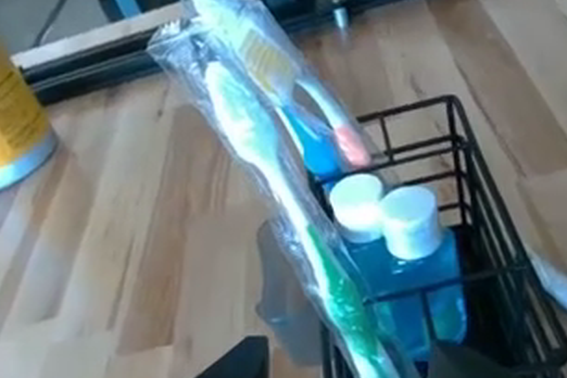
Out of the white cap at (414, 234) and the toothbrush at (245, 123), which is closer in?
the toothbrush
